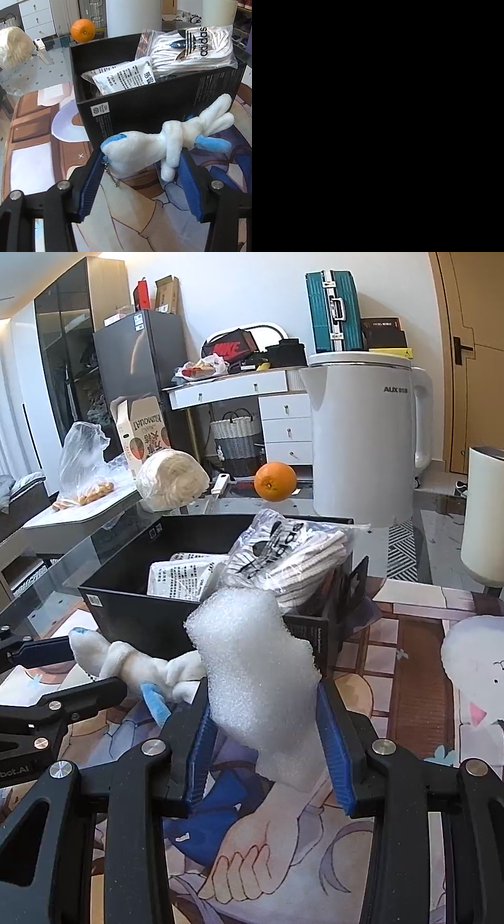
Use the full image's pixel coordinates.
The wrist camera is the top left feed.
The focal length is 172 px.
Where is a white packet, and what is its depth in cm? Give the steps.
Position in the image: (123, 75)
Opposite edges: (95, 83), (152, 69)
Span in pixels = sqrt((152 - 95)**2 + (83 - 69)**2) = 59 px
Physical span ~ 6.2 cm
Depth = focal length * physical span / span in pixels = 172 * 6.2 / 59 = 18.1 cm
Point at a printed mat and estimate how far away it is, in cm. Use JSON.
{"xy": [179, 233], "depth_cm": 10.8}
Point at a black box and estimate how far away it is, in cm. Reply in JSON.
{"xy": [159, 103], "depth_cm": 14.2}
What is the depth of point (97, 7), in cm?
157.0
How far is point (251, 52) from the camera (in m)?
1.219
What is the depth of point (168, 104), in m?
0.148
